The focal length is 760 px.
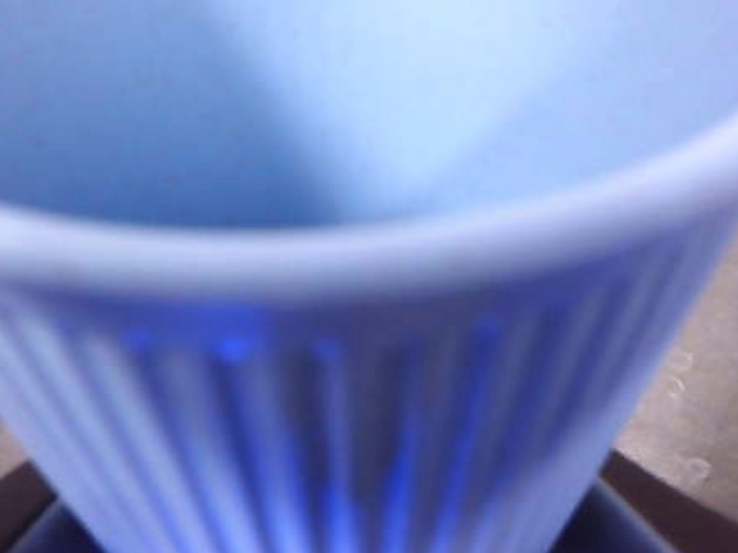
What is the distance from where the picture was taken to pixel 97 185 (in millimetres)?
107

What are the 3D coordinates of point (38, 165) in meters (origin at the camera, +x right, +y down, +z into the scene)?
(-0.043, -0.015, 0.098)

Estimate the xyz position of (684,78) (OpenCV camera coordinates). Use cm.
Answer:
(3.4, -2.1, 8.5)

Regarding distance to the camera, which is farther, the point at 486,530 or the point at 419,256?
the point at 486,530

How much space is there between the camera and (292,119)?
0.398 ft

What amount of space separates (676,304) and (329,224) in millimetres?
71

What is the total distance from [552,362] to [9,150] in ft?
0.234

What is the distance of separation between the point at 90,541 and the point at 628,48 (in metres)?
0.087

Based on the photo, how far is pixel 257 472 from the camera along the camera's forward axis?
0.213 ft

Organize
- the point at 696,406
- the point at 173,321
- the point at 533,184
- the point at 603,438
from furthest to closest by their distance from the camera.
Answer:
1. the point at 696,406
2. the point at 533,184
3. the point at 603,438
4. the point at 173,321

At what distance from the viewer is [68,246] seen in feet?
0.173

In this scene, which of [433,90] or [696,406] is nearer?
[433,90]

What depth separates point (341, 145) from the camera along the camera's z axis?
12.4 centimetres

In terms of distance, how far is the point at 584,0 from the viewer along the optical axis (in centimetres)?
9.8

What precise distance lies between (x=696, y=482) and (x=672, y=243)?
1.212ft

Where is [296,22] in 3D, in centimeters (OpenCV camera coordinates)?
(-1.1, -3.8, 11.4)

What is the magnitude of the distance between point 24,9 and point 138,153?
25mm

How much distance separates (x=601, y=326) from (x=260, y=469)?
0.030 metres

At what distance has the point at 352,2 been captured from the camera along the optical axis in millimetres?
113

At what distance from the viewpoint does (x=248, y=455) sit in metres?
0.064

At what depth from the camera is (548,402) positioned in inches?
2.57

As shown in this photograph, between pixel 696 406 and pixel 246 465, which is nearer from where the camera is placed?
pixel 246 465

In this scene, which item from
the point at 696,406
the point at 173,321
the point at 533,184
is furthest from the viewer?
the point at 696,406
